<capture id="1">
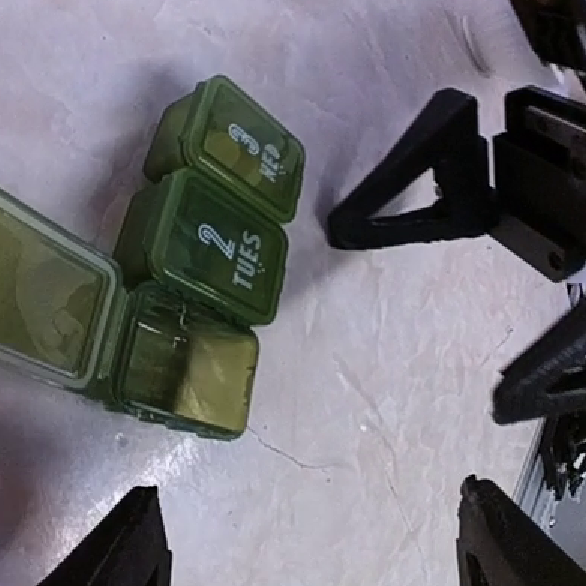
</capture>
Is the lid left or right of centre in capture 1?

left

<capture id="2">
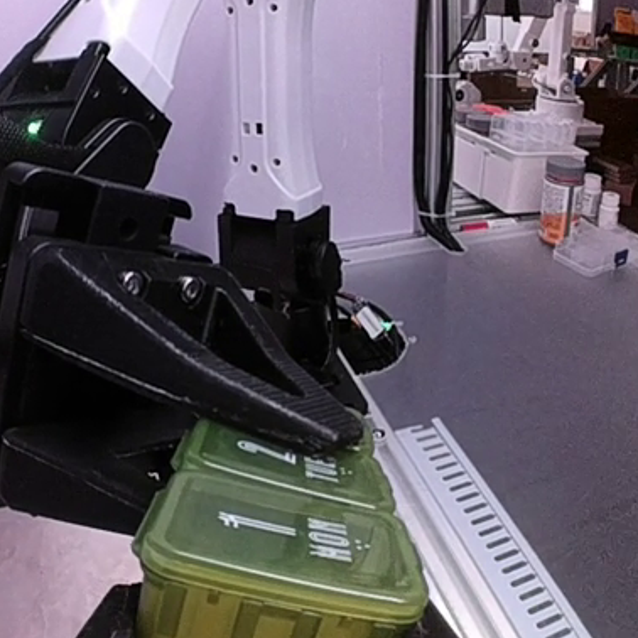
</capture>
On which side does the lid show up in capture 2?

left

